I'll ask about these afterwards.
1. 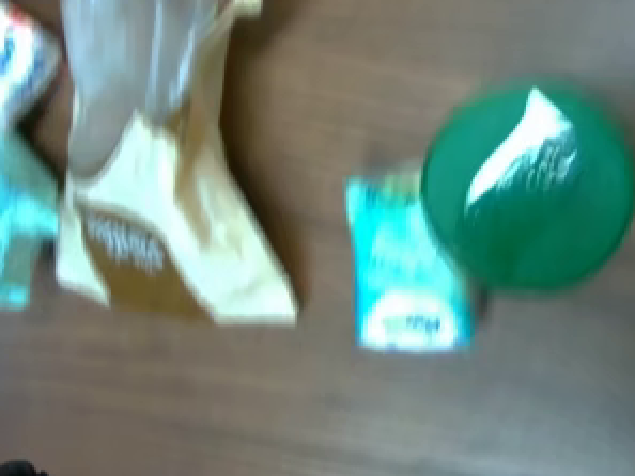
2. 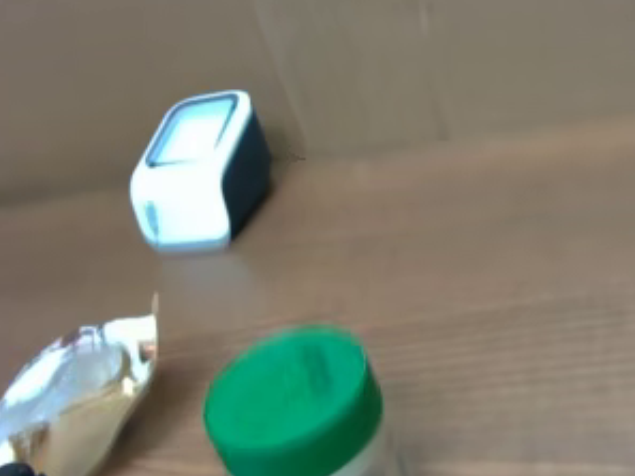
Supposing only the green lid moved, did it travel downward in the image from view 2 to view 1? No.
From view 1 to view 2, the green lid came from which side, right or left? Right.
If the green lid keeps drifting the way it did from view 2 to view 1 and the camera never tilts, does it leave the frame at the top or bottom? Top.
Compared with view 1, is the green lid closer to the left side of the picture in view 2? Yes.
